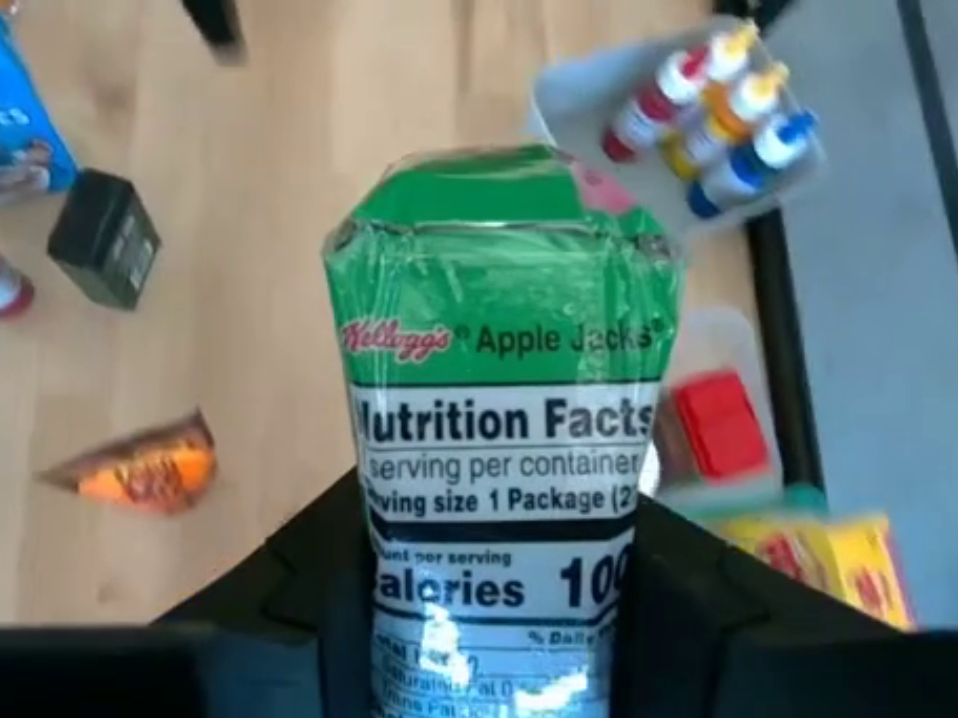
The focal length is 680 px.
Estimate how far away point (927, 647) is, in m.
0.040
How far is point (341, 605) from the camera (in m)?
0.068
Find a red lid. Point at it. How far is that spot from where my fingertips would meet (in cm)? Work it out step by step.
Where the fingertips would meet: at (481, 489), depth ≈ 10.9 cm
Red lid: at (719, 418), depth ≈ 41.8 cm
Ahead = object depth − fingertip depth = 41.8 − 10.9 = 30.9 cm
Right of the fingertips ≈ 17.7 cm
Down from the fingertips ≈ 1.0 cm
Total distance = √(ahead² + right² + down²) = √(30.9² + 17.7² + 1.0²) = 35.6 cm
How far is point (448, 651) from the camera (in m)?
0.078
